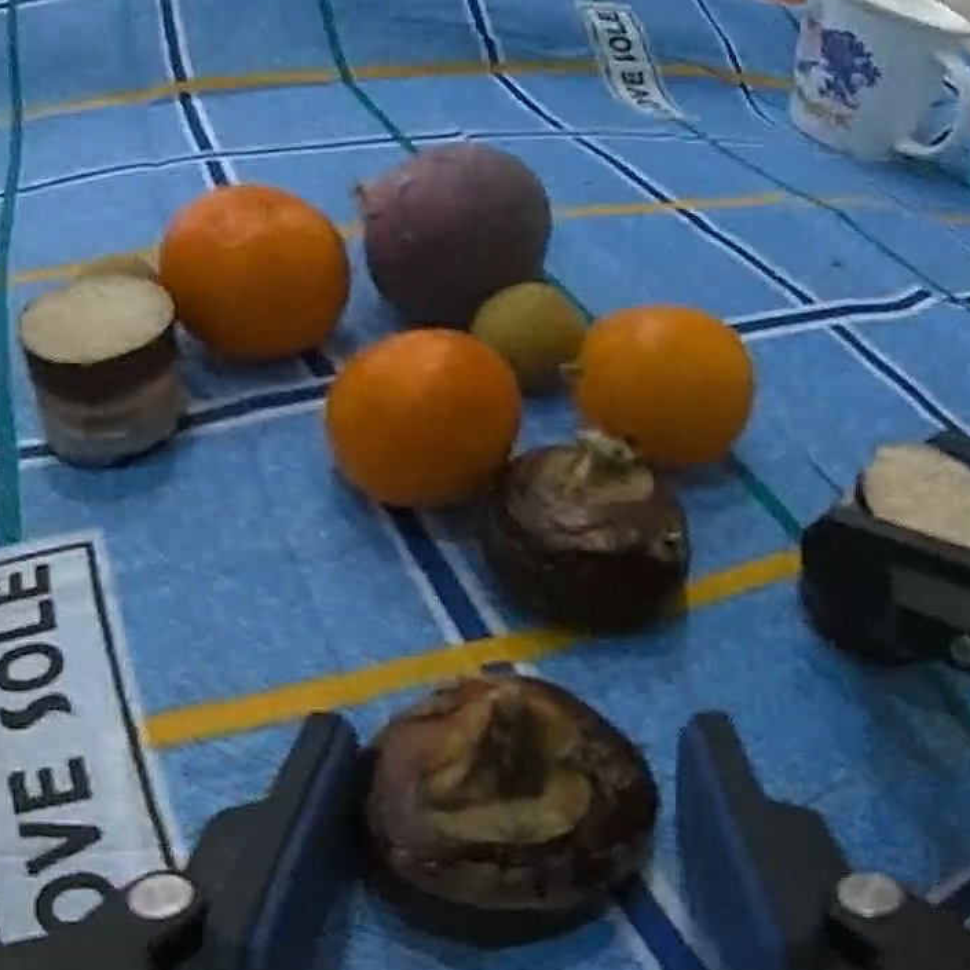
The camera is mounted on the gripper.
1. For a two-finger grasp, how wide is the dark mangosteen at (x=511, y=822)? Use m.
~0.039 m
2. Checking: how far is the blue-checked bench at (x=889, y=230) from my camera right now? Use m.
~0.318 m
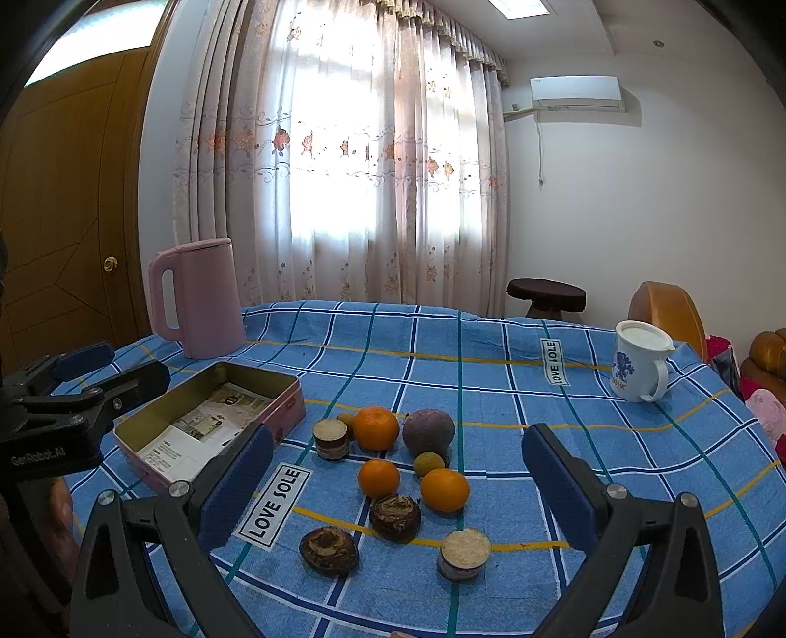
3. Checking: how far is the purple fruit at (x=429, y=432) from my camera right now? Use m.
~0.266 m
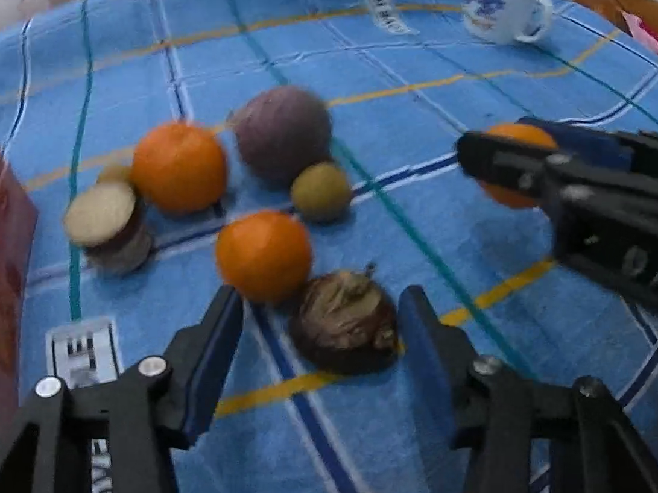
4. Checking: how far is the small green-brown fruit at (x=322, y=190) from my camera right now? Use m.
~0.162 m
